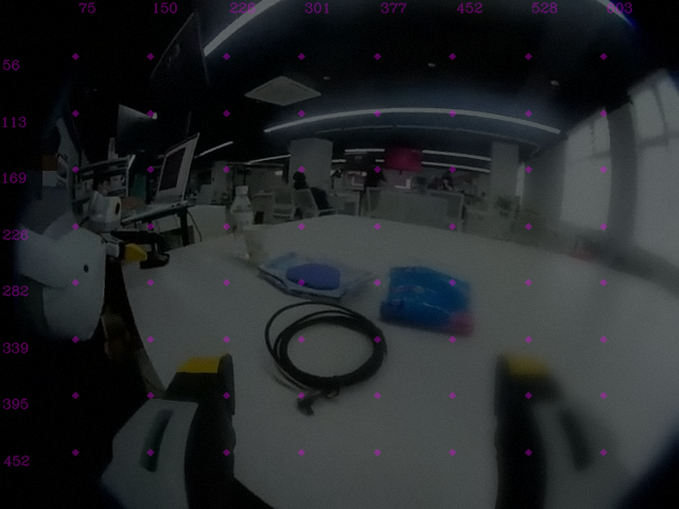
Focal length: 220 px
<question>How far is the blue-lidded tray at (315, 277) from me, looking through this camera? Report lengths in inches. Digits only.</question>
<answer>16.1</answer>
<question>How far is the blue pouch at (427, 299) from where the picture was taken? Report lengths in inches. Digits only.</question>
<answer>11.7</answer>
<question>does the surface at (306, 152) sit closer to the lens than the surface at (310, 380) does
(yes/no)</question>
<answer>no</answer>
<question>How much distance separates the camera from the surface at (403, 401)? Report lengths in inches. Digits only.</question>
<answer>7.0</answer>
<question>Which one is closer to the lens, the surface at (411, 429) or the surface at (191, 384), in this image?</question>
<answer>surface at (191, 384)</answer>
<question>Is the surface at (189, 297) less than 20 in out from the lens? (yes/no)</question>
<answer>yes</answer>
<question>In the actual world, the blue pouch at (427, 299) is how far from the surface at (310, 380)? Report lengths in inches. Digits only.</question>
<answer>7.4</answer>
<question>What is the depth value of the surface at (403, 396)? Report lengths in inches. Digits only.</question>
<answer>7.3</answer>
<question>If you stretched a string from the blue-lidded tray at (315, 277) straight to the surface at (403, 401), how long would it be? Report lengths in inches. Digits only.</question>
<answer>11.0</answer>
